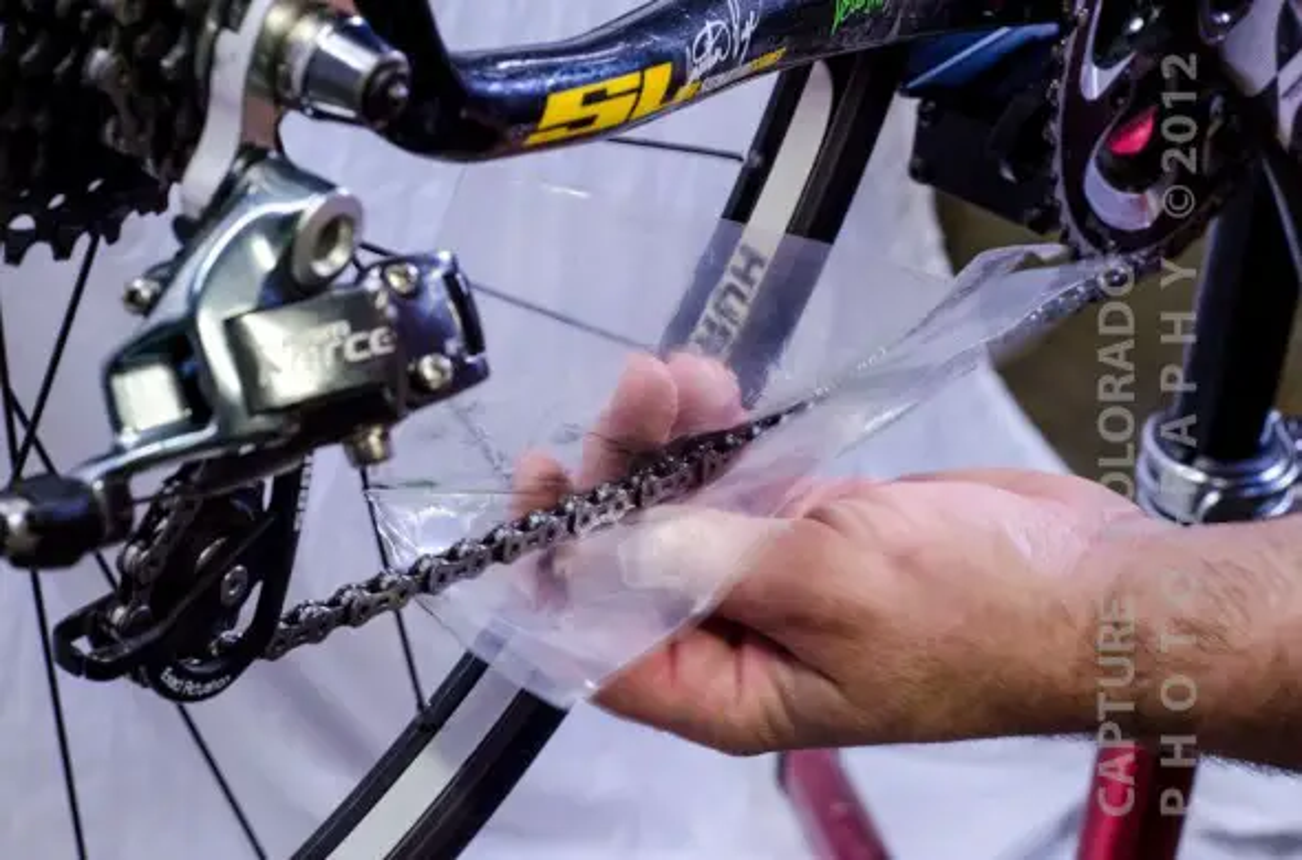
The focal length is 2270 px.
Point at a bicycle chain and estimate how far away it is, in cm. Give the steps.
Pixel: (535, 525)
Endpoints: (129, 605), (1135, 270)
Apparent size = sqrt((1135 - 129)**2 + (605 - 270)**2) = 1060 px
Actual size ~ 28.8 cm
Depth = focal length * actual size / apparent size = 2270 * 28.8 / 1060 = 61.7 cm
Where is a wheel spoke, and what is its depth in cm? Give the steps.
Pixel: (532, 307)
Endpoints: (360, 243), (647, 349)
Apparent size = sqrt((647 - 360)**2 + (349 - 243)**2) = 306 px
Actual size ~ 9.2 cm
Depth = focal length * actual size / apparent size = 2270 * 9.2 / 306 = 68.2 cm
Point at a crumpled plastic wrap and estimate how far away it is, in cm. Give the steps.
Pixel: (621, 561)
Endpoints: (422, 600), (1104, 263)
Apparent size = sqrt((1104 - 422)**2 + (600 - 263)**2) = 761 px
Actual size ~ 21.8 cm
Depth = focal length * actual size / apparent size = 2270 * 21.8 / 761 = 65.0 cm
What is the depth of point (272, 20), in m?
0.480
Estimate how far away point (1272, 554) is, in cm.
62.4
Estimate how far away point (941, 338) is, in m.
0.693
